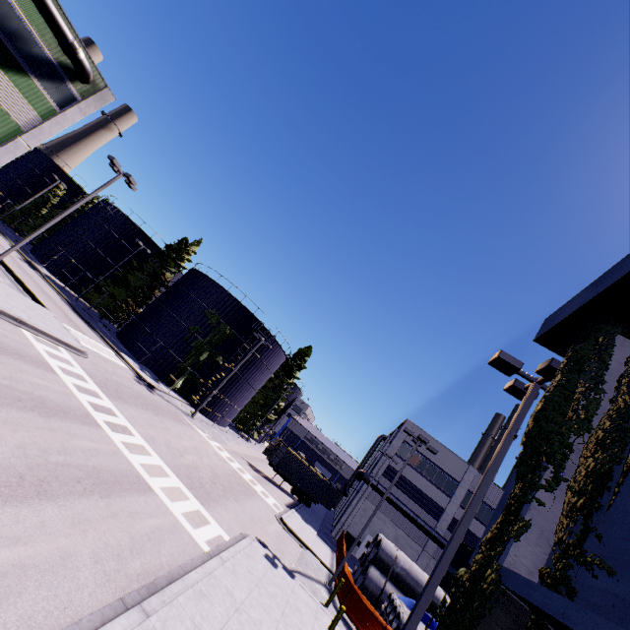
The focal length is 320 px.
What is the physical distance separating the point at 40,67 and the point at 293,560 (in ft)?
117

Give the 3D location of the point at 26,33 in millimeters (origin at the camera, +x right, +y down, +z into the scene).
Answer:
(-18630, -18123, 20312)

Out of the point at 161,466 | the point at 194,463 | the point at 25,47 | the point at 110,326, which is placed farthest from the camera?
the point at 110,326

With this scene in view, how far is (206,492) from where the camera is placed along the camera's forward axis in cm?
1628

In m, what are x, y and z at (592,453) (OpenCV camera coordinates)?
(4.22, 2.11, 4.80)

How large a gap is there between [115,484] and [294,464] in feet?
88.2

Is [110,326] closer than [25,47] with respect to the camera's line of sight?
No

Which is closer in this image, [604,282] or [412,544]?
[604,282]

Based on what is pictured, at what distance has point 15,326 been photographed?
51.8 feet

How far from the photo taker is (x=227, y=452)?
29.7m

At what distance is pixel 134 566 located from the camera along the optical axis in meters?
7.96

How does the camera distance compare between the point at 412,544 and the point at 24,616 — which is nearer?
the point at 24,616

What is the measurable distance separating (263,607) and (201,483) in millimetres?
7855

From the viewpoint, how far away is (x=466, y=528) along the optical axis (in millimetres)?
7090

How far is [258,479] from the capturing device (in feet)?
97.0

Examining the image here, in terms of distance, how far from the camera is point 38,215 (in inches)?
1967

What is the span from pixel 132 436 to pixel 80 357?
26.2ft

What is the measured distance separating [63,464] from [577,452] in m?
12.7

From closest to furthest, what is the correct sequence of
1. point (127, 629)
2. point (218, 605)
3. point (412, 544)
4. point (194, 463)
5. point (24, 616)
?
point (24, 616) < point (127, 629) < point (218, 605) < point (194, 463) < point (412, 544)

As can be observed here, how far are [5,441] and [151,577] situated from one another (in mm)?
5199

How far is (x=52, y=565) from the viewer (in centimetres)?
629

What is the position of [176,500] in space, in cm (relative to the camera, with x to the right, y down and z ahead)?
(-568, 762, 1293)

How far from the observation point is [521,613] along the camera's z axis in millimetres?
4355
